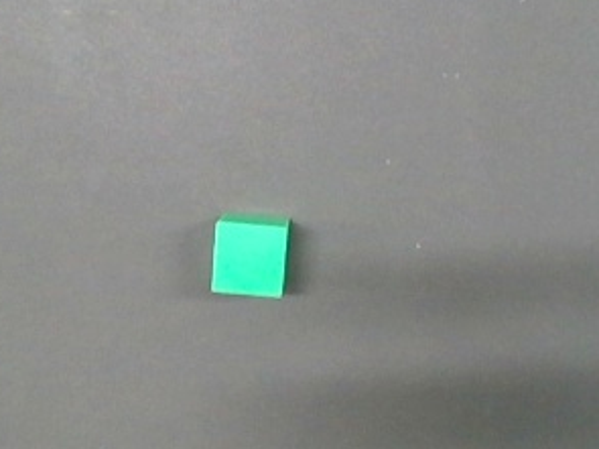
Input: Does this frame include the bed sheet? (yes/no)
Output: no
Input: Let me know whether the spot at (145,129) is farther from the camera than 21 cm. (yes/no)
Output: yes
Input: How far does the camera sit from the spot at (289,53), in centimetres?
Output: 40.6 cm
Input: Find a green cube and give the pixel.
Output: (250,257)
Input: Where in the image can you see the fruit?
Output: can't see any fruit
